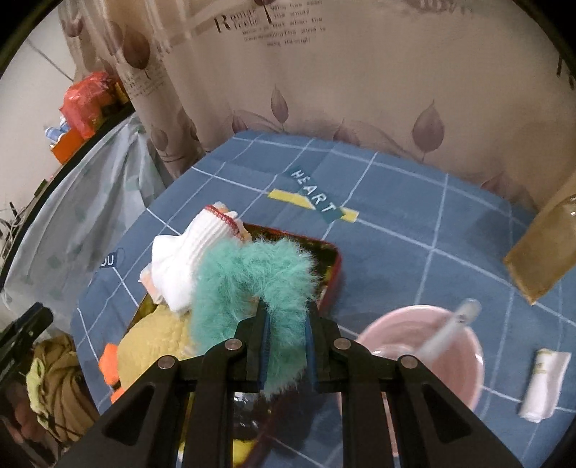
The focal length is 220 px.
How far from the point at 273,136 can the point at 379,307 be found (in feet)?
1.256

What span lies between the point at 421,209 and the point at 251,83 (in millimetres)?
386

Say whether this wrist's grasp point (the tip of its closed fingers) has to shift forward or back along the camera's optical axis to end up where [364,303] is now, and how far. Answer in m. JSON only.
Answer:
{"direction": "forward", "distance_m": 0.070}

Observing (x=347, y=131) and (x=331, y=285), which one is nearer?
(x=331, y=285)

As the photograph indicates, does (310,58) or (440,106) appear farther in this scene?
(310,58)

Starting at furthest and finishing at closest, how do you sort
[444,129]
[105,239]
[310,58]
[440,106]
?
[105,239] > [310,58] > [444,129] > [440,106]

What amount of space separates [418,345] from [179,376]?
146 millimetres

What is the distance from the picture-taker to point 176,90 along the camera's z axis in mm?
373

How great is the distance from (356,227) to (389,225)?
4.1 centimetres

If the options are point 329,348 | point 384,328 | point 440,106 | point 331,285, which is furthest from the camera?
point 440,106

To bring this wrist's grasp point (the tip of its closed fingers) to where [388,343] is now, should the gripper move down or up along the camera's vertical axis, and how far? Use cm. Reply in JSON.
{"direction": "down", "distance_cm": 3.5}

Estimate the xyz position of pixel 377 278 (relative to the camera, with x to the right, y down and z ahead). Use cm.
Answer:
(9.3, 3.5, 21.0)

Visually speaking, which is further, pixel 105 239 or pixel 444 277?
pixel 105 239

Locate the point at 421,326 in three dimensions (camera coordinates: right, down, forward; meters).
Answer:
(0.091, 0.055, 0.121)

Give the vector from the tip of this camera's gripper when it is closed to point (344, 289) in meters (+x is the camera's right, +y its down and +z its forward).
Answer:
(0.057, 0.009, 0.084)

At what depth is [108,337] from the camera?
0.229 m

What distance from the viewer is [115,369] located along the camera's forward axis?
0.141 metres

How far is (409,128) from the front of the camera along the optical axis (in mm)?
270

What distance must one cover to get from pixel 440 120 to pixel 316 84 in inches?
8.02

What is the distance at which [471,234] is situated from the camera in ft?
0.677

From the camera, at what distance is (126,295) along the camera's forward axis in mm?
269

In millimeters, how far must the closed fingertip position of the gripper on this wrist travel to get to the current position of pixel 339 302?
95

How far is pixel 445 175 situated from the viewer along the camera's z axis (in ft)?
0.876

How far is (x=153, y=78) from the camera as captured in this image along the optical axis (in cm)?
37.9

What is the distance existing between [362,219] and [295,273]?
7.00 inches

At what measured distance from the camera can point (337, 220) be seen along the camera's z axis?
0.264 m

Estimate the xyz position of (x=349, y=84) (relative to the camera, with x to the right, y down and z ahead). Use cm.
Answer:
(9.8, -24.6, 26.5)
